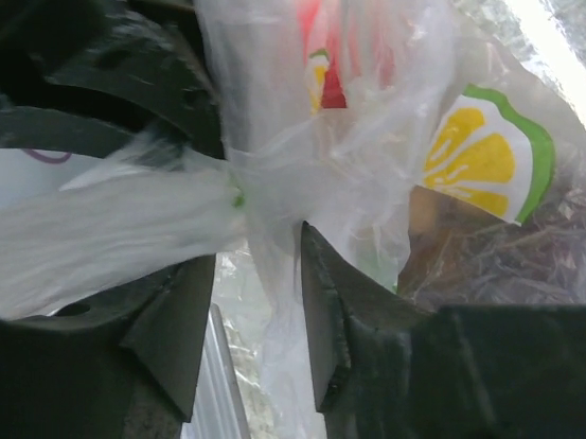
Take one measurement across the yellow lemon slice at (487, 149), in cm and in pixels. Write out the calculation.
Physical size ≈ 6.1 cm
Edge pixels: (439, 129), (552, 177)
Size in the image = √((552 - 439)² + (177 - 129)²) = 123 px
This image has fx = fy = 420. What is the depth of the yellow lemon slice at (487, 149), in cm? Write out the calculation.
Depth = focal length × physical size / size in the image = 420 × 6.1 / 123 = 20.8 cm
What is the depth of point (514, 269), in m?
0.216
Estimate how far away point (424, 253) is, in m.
0.237
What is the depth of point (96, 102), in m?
0.108
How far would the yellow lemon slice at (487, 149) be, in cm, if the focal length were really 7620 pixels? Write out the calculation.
Depth = focal length × physical size / size in the image = 7620 × 6.1 / 123 = 377.9 cm
